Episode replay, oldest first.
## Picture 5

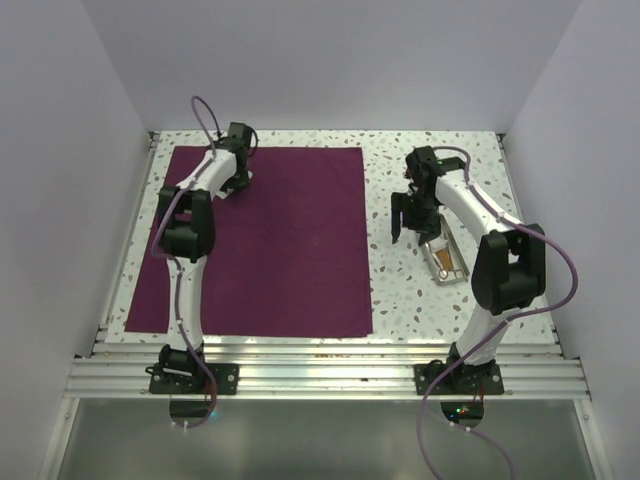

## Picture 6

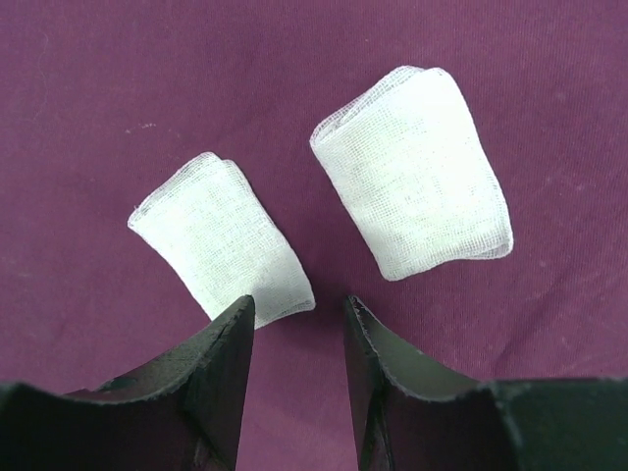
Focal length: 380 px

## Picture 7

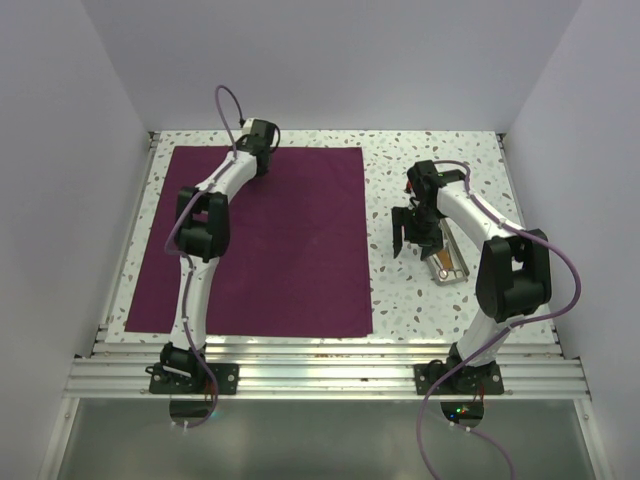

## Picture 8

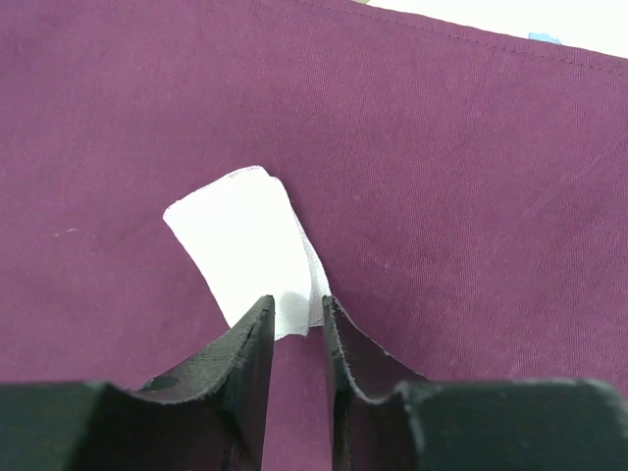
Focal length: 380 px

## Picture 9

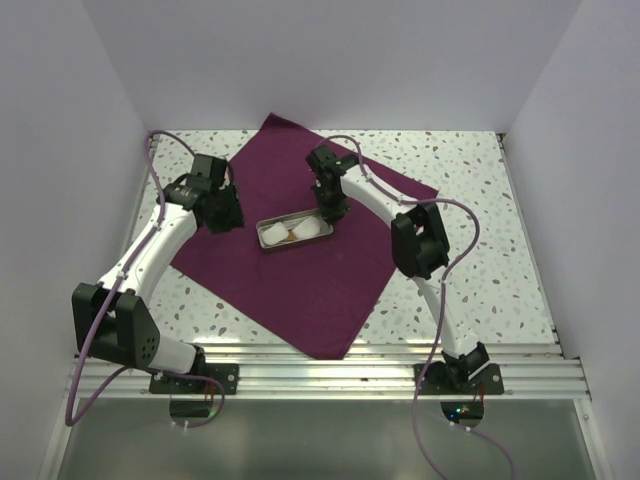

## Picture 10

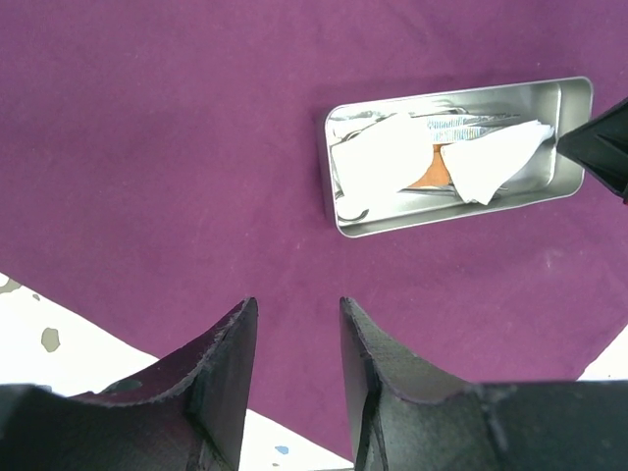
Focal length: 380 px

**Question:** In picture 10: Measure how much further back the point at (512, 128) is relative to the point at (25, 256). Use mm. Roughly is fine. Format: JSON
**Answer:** {"estimate_mm": 39}

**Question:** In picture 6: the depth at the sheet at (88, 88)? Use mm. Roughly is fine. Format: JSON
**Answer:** {"estimate_mm": 145}

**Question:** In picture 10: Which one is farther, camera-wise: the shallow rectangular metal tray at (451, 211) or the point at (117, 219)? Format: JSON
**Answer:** {"estimate": "shallow rectangular metal tray at (451, 211)"}

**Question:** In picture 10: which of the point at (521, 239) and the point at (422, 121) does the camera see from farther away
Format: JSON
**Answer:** {"estimate": "point at (521, 239)"}

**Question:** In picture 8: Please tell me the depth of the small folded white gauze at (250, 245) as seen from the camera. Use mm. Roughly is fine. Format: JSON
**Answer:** {"estimate_mm": 160}

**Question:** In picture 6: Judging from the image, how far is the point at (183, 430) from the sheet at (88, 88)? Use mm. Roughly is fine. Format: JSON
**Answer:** {"estimate_mm": 137}

